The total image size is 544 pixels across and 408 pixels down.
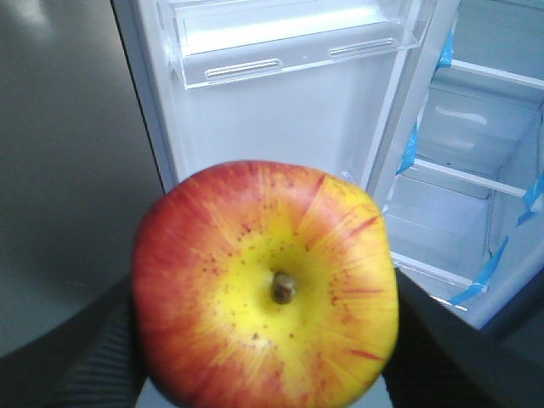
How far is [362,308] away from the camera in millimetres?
94

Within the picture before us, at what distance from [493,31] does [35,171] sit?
174.4 cm

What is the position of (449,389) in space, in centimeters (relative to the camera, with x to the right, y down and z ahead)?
(3.2, 3.6, 7.6)

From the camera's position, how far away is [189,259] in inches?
3.69

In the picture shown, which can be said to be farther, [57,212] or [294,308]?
[57,212]

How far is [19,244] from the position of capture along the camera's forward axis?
1.555 m

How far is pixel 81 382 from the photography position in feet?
0.232

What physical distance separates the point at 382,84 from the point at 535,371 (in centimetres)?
54.8

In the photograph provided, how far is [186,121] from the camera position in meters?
0.514

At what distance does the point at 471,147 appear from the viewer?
1.274 m

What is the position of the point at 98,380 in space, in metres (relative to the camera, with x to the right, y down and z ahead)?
(-0.031, 0.035, 0.077)

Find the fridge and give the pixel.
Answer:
[475, 171]

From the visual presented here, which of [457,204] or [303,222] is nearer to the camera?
[303,222]

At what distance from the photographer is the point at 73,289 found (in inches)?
56.70

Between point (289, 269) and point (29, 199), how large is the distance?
1.868 meters

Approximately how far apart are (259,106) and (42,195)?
1.467 m

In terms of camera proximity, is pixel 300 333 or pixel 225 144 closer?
pixel 300 333

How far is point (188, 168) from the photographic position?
0.561 meters
